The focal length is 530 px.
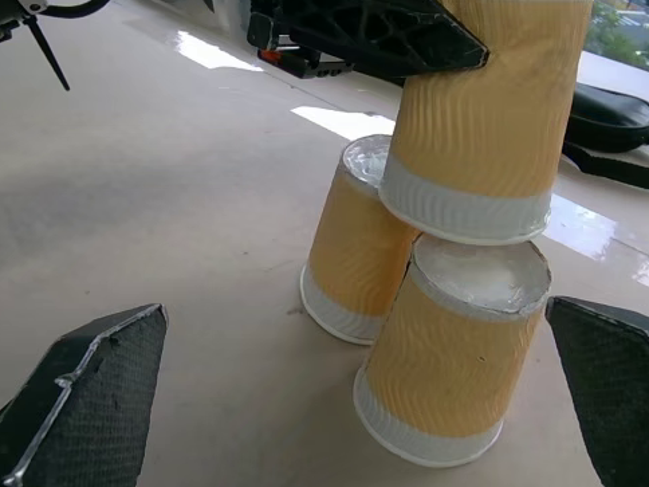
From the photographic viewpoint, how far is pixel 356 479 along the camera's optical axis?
0.21 m

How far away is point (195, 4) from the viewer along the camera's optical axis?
249 mm

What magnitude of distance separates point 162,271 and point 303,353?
94mm

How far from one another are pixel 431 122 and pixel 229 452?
148 mm

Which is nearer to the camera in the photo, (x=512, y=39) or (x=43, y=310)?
(x=512, y=39)

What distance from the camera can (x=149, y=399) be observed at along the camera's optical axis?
3.56 inches

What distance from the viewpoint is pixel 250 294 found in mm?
282

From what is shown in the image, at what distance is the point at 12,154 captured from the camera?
14.32 inches

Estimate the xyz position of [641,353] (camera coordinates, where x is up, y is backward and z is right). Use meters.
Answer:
(-0.015, -0.074, 0.044)

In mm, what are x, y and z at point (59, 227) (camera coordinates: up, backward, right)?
(9, -309, -157)

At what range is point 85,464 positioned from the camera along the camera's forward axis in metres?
0.07

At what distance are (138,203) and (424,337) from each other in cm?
21.8

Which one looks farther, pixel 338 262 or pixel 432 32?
pixel 338 262

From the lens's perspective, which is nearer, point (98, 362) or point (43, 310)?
point (98, 362)

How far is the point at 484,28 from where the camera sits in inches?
6.47

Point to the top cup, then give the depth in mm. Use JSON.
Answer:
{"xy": [496, 99], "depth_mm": 171}

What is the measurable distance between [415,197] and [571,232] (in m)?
0.20

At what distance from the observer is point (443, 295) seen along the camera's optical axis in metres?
0.19
